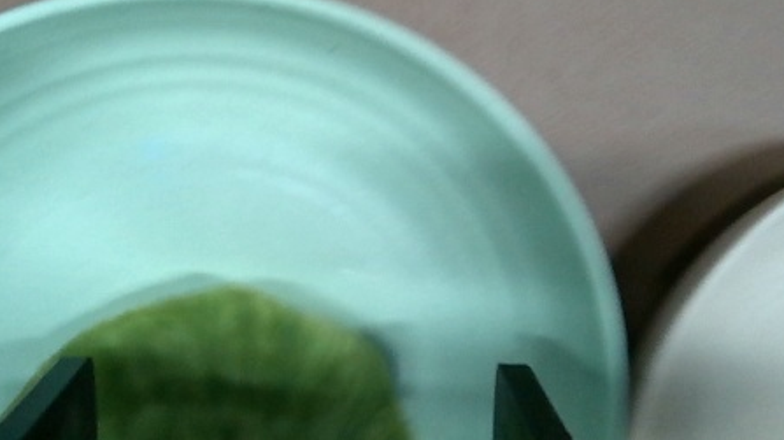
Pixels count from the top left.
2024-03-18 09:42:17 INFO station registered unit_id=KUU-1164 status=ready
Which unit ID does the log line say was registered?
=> The registered unit ID is KUU-1164.
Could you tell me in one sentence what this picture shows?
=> A blurry close-up shows a green, leafy-looking object in a mint-green dish, with dark gripper fingertips at the bottom edge and part of a pale round object to the right.
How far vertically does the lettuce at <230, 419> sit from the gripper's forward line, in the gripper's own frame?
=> down 4 millimeters
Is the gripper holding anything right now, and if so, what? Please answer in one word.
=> Unclear
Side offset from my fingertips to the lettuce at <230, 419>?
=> left 15 millimeters
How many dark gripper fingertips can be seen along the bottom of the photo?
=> Two fingertips
